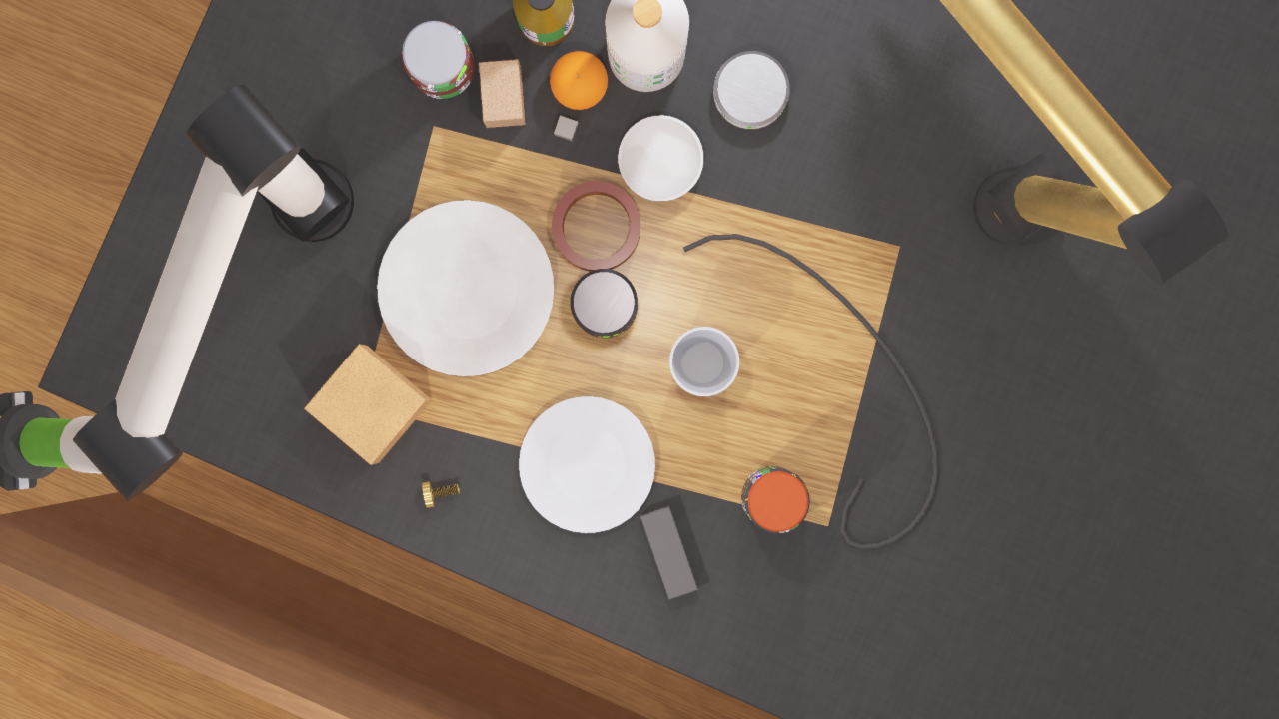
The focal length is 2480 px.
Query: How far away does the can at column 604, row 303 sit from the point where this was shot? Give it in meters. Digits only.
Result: 2.70
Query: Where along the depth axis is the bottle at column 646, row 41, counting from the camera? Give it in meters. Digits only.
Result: 2.55
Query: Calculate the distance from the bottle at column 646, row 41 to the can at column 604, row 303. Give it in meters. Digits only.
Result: 0.31
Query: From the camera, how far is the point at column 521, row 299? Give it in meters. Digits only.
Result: 2.81
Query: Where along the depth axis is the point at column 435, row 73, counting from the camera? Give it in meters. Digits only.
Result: 2.69
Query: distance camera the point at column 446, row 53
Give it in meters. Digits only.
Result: 2.69
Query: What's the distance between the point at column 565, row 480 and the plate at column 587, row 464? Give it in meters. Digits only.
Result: 0.03
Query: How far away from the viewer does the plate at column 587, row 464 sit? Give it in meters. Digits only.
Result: 2.81
